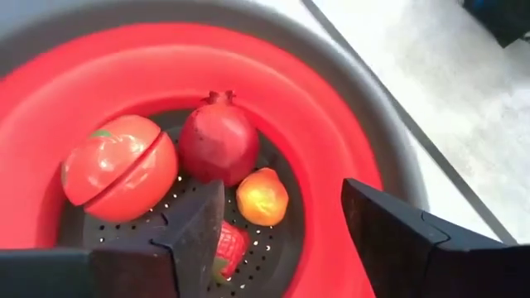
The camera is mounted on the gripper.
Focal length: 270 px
<question>With the origin at the red round fruit at pixel column 116, row 169 and x increasing to the right in the image, is the strawberry at pixel column 228, row 247's x coordinate negative or positive?
A: positive
B: negative</question>
<answer>A</answer>
<question>I want a half-size crop that includes the red round fruit at pixel column 116, row 169. Which half do I discard, left or right?
A: right
B: left</question>
<answer>A</answer>
